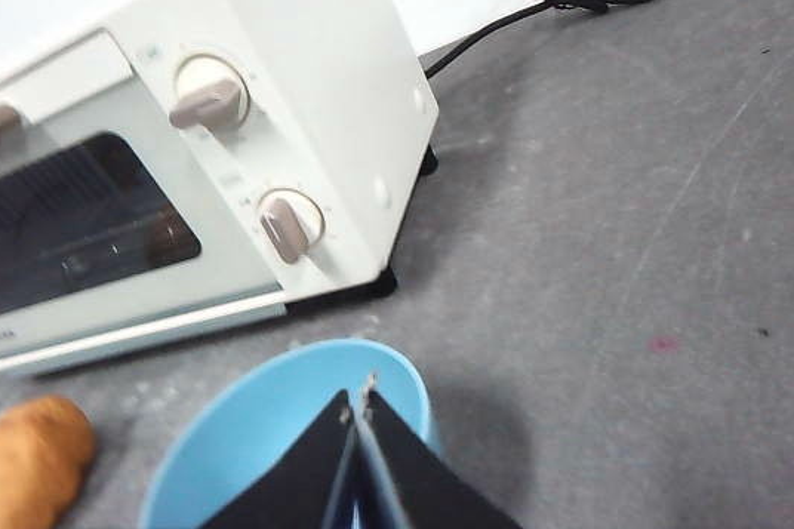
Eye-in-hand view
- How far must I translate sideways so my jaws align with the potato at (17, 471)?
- Left 7.1 inches.
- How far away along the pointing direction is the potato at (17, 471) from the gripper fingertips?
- 7.2 inches.
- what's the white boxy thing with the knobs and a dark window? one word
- oven
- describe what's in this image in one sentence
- A gripper is reaching over a light blue bowl on a grey surface, with a white toaster oven behind it and a lumpy orange-brown item at the left edge.
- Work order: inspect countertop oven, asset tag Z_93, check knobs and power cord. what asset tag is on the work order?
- Z_93
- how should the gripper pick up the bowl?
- Pinch it gently by the rim.
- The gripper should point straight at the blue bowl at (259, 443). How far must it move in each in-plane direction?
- Left 1.7 inches, down 4.2 inches.
